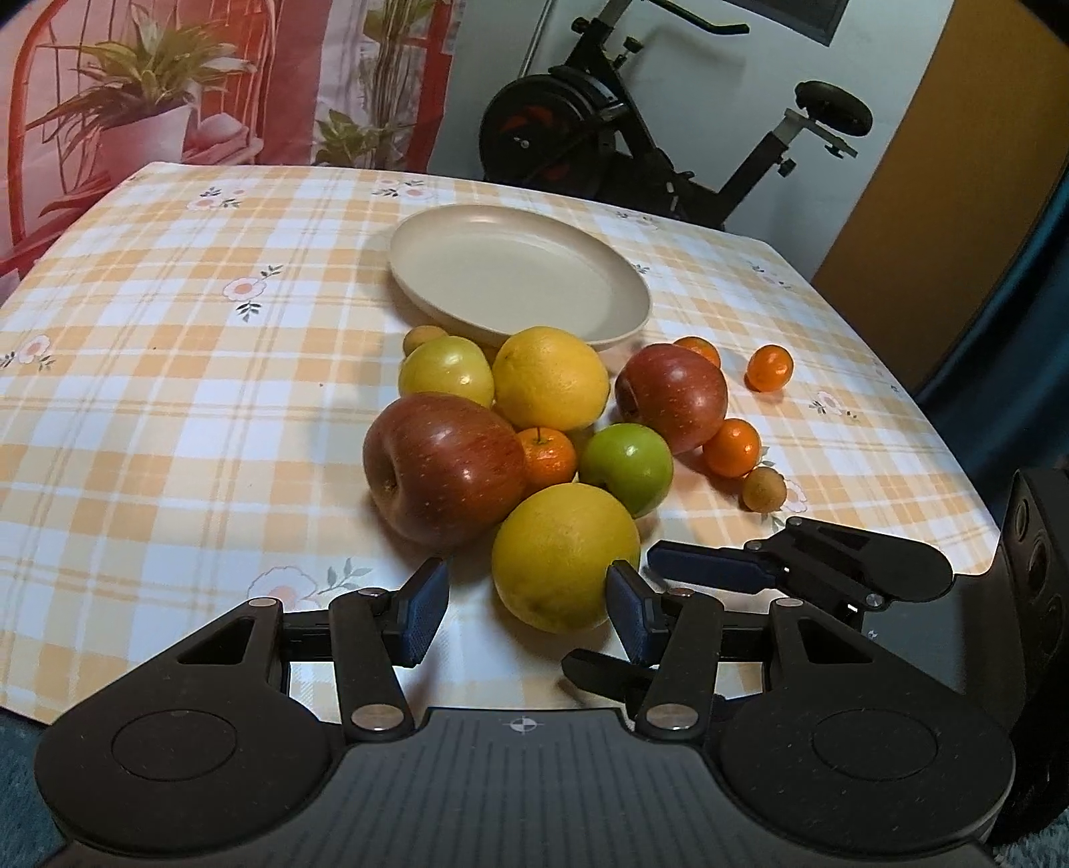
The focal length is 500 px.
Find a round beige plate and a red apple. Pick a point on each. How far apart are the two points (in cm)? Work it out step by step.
Round beige plate: pixel (492, 272), depth ≈ 36.3 cm
Red apple: pixel (443, 462), depth ≈ 17.6 cm
Offset across the image ≈ 14.0 cm
Depth offset = 36.3 - 17.6 = 18.7 cm
Distance = sqrt(offset across the image^2 + depth offset^2) = sqrt(14.0^2 + 18.7^2) = 23.4 cm
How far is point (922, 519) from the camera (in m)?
0.323
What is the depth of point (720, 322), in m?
0.420
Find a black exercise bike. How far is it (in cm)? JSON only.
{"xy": [547, 133], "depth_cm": 124.9}
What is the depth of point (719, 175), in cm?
128.3
